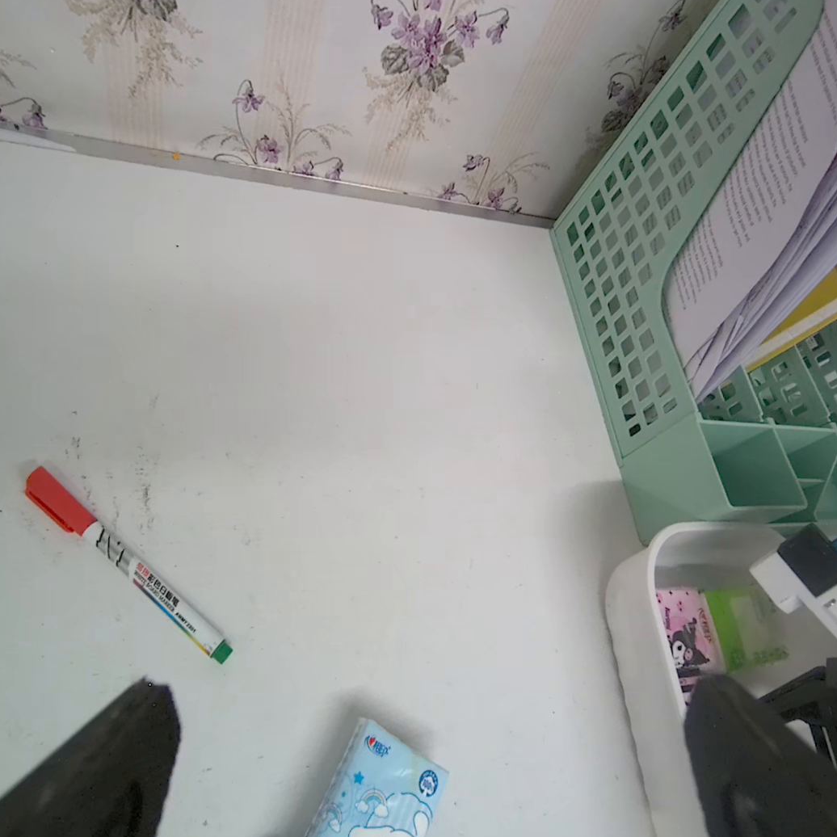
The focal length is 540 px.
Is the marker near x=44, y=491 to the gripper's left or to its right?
left
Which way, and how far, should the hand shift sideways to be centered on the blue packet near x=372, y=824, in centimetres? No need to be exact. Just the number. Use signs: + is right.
-3
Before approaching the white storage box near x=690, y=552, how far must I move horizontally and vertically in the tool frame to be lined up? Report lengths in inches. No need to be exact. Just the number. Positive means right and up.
+7, -8
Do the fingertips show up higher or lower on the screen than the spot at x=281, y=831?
higher
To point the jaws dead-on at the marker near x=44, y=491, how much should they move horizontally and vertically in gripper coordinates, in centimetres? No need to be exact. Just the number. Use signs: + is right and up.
-21, -9
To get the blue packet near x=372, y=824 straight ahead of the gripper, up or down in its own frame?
down
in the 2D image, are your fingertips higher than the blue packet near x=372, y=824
yes
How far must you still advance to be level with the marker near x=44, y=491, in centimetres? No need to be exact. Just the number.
18
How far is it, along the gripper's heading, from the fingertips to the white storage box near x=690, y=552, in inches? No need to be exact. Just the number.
10
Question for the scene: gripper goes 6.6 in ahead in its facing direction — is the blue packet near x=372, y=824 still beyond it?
no
